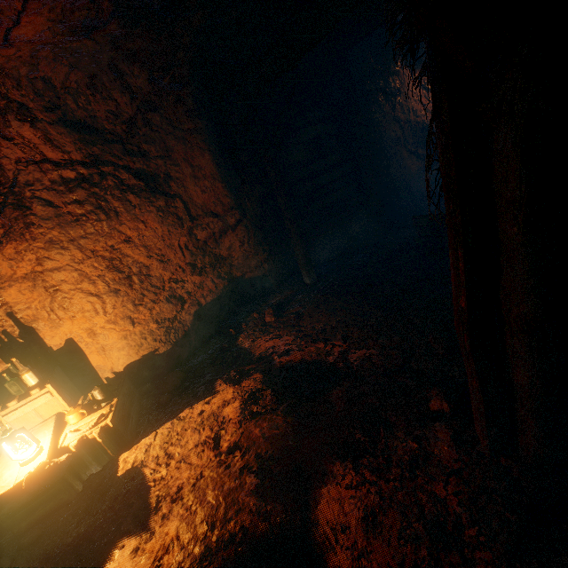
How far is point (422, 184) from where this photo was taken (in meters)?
9.46

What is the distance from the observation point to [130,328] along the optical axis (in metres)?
4.82

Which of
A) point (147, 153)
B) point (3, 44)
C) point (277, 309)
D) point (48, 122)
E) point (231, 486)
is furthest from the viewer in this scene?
point (277, 309)

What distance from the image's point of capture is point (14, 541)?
117 inches

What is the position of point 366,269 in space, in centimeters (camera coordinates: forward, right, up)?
(593, 171, 31)

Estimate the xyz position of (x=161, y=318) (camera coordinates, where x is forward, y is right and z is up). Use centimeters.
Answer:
(515, -221, -62)

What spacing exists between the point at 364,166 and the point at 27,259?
6750 millimetres

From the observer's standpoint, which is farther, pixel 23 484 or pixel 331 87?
pixel 331 87

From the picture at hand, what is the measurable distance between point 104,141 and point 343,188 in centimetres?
489

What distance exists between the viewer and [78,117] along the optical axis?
405 cm

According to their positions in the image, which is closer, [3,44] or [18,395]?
[3,44]

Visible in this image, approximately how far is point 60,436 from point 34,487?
0.93 meters

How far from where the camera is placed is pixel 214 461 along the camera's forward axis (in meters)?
3.05

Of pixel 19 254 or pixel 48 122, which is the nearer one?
pixel 48 122

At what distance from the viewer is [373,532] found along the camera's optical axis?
208 centimetres

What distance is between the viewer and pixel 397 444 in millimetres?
2600

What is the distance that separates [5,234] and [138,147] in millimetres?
2253

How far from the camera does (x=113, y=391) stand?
13.4 feet

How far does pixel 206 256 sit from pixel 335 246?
11.0 ft

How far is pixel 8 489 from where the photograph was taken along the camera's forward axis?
289 cm

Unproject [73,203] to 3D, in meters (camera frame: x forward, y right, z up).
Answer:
(4.20, -3.11, 1.19)

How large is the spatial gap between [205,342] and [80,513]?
2994mm

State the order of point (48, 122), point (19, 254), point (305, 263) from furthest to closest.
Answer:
point (305, 263), point (19, 254), point (48, 122)
